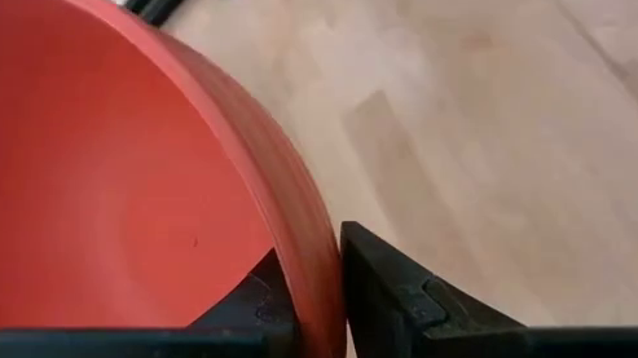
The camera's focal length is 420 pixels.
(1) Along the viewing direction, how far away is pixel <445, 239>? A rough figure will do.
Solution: The depth is 0.33 metres.
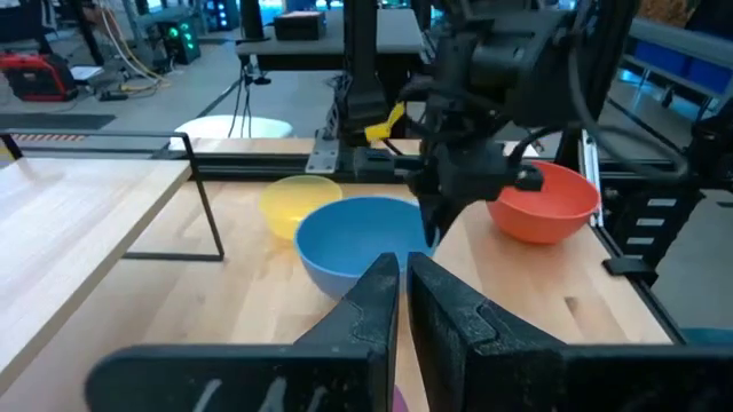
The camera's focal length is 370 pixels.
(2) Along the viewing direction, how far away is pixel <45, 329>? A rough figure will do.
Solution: The depth is 0.23 metres.
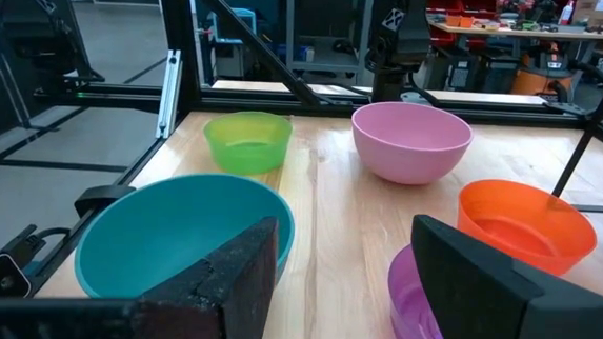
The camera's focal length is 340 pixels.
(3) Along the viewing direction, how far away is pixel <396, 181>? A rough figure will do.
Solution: The depth is 0.40 metres.
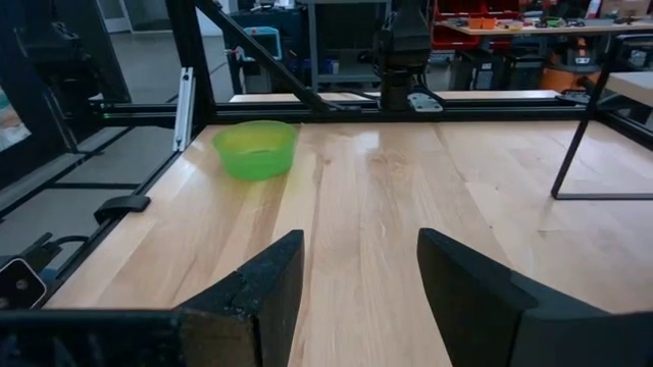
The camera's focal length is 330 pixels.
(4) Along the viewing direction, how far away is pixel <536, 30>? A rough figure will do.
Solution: The depth is 2.34 metres.
